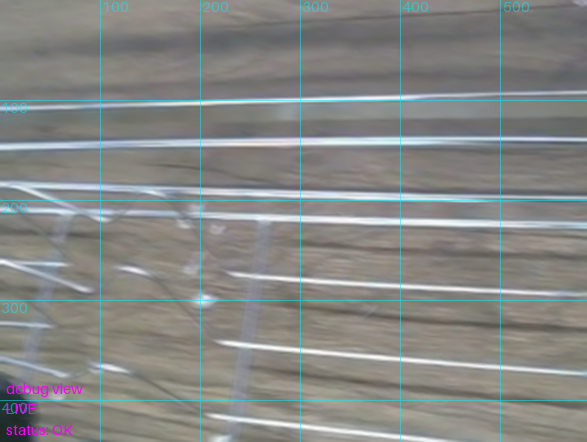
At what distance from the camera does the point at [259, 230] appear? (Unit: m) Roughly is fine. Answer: Along the camera's viewing axis, the point at [259, 230] is 0.35 m out.
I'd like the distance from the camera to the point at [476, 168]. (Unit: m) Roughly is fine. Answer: From the viewpoint of this photo, the point at [476, 168] is 0.32 m away.
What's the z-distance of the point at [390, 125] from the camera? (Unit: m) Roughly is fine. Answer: The point at [390, 125] sits 0.35 m from the camera.
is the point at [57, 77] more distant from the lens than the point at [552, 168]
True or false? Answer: true
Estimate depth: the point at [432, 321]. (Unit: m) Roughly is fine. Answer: The range from the camera to the point at [432, 321] is 0.31 m.
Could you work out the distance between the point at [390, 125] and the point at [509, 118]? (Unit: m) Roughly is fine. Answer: Measured point to point, the point at [390, 125] and the point at [509, 118] are 0.06 m apart.
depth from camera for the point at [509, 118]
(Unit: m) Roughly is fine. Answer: The distance from the camera to the point at [509, 118] comes out to 0.33 m.
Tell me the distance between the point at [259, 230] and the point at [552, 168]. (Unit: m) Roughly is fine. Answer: Between the point at [259, 230] and the point at [552, 168], the distance is 0.14 m.
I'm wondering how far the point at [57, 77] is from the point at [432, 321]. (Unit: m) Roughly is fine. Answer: Going straight from the point at [432, 321] to the point at [57, 77] covers 0.27 m.
